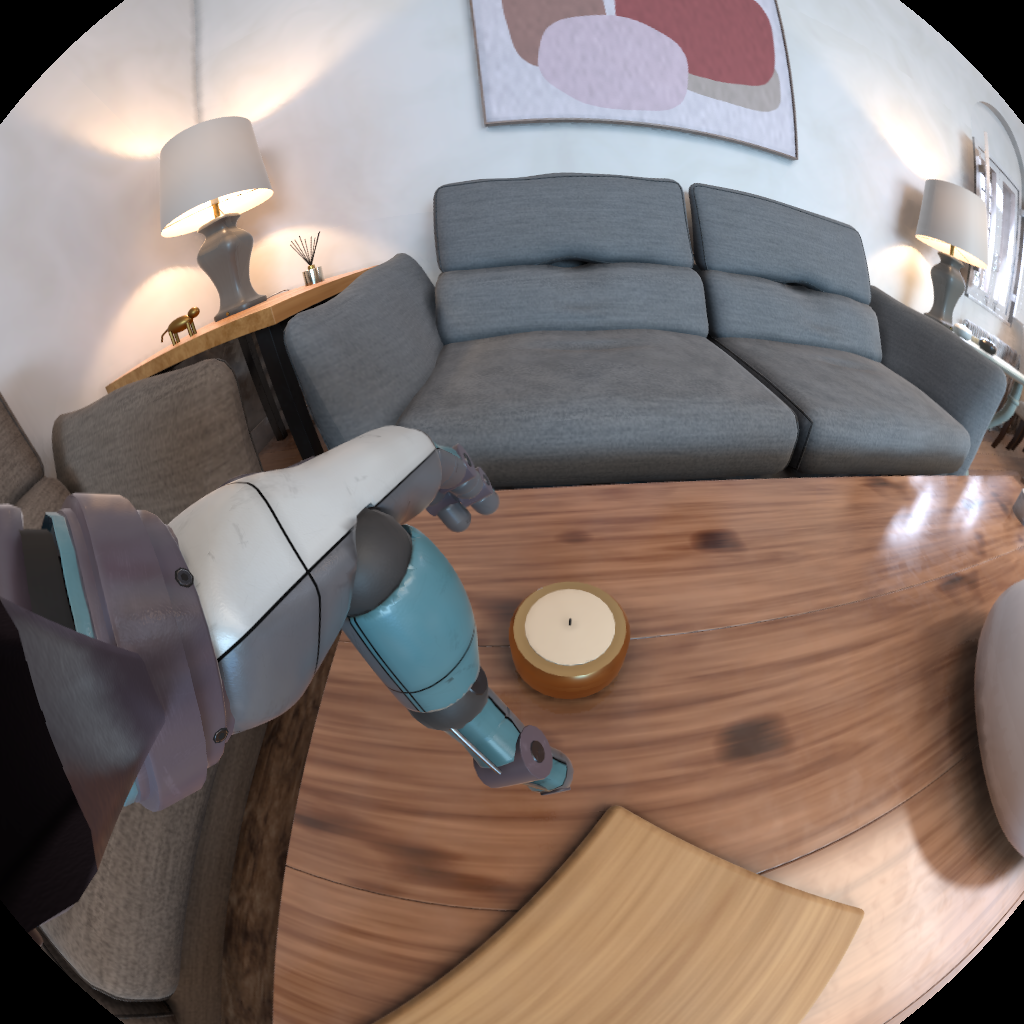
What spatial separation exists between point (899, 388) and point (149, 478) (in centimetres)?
196.8

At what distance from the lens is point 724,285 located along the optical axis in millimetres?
999

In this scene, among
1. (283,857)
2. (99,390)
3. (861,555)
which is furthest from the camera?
(99,390)

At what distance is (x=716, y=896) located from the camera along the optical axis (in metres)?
0.152

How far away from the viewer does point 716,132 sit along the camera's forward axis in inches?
33.02

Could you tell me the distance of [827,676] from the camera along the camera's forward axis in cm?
28.1

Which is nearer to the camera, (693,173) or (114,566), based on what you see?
(114,566)

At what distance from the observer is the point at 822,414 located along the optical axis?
0.668 meters

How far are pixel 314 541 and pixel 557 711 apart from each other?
303 millimetres

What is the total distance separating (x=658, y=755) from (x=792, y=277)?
5.133 feet

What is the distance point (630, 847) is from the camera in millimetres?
199

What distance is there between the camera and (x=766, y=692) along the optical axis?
0.289 m

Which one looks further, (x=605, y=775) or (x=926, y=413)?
(x=926, y=413)

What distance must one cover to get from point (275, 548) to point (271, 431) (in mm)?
2166

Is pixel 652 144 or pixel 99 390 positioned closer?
pixel 99 390

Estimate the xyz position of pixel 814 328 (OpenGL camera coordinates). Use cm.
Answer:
(107.8, 65.4, -97.2)

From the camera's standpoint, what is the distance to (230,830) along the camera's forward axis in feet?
1.201

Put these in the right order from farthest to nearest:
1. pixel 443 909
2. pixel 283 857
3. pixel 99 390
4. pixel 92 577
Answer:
pixel 99 390, pixel 283 857, pixel 443 909, pixel 92 577

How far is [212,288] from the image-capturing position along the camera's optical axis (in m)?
1.198

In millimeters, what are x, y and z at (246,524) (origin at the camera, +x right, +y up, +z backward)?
(-53, -2, -65)

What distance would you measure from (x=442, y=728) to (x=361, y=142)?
1.849 m

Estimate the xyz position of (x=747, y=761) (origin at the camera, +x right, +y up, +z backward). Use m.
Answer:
(0.205, -0.217, -0.244)

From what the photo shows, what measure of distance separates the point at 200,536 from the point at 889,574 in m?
0.660
